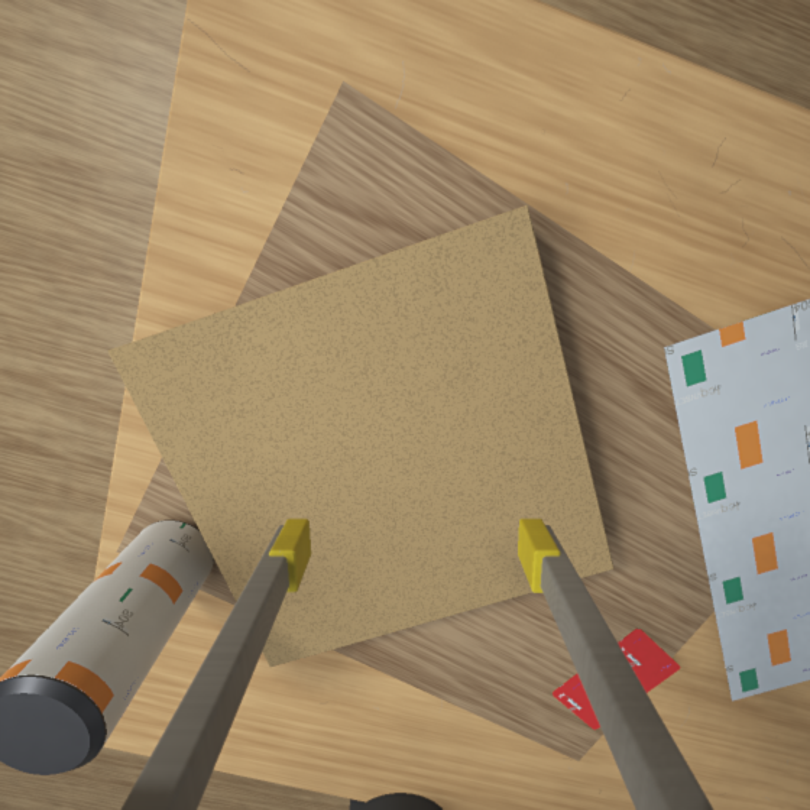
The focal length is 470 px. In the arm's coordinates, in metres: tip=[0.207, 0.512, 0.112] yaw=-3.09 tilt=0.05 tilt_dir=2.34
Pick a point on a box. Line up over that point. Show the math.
Box: pixel (379, 433)
Going straight down, the gripper lands at: (405, 415)
Offset right in the image ≈ -0.015 m
Offset up in the image ≈ -0.010 m
Image right, in the arm's axes = (cos(yaw), sin(yaw)) = (cos(-3.09), sin(-3.09)) = (-0.999, -0.052)
Image up, in the arm's axes = (-sin(yaw), cos(yaw)) = (0.052, -0.999)
Move = offset right × image right + offset up × image up = -0.015 × (-0.999, -0.052) + (-0.010) × (0.052, -0.999) = (0.014, 0.011) m
Target = tip + move = (0.207, 0.512) + (0.014, 0.011) = (0.221, 0.523) m
Distance to move = √(0.014² + 0.011²) = 0.018 m
Lined up before moving (within 0.02 m)? 0.018 < 0.02, so yes
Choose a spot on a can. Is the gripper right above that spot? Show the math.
Can: pixel (99, 653)
Going straight down, the gripper lands at: (405, 415)
Offset right in the image ≈ -0.142 m
Offset up in the image ≈ -0.087 m
Image right, in the arm's axes = (cos(yaw), sin(yaw)) = (cos(-3.09), sin(-3.09)) = (-0.999, -0.052)
Image up, in the arm's axes = (-sin(yaw), cos(yaw)) = (0.052, -0.999)
Move = offset right × image right + offset up × image up = -0.142 × (-0.999, -0.052) + (-0.087) × (0.052, -0.999) = (0.137, 0.094) m
Target = tip + move = (0.207, 0.512) + (0.137, 0.094) = (0.344, 0.606) m
Distance to move = √(0.137² + 0.094²) = 0.166 m
Lined up (within 0.02 m)? 0.166 ≥ 0.02, so no
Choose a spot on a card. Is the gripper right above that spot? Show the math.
Card: pixel (641, 658)
Going straight down, the gripper lands at: (405, 415)
Offset right in the image ≈ 0.178 m
Offset up in the image ≈ -0.207 m
Image right, in the arm's axes = (cos(yaw), sin(yaw)) = (cos(-3.09), sin(-3.09)) = (-0.999, -0.052)
Image up, in the arm's axes = (-sin(yaw), cos(yaw)) = (0.052, -0.999)
Move = offset right × image right + offset up × image up = 0.178 × (-0.999, -0.052) + (-0.207) × (0.052, -0.999) = (-0.189, 0.198) m
Target = tip + move = (0.207, 0.512) + (-0.189, 0.198) = (0.018, 0.710) m
Distance to move = √((-0.189)² + 0.198²) = 0.274 m
Lined up (within 0.02 m)? 0.274 ≥ 0.02, so no
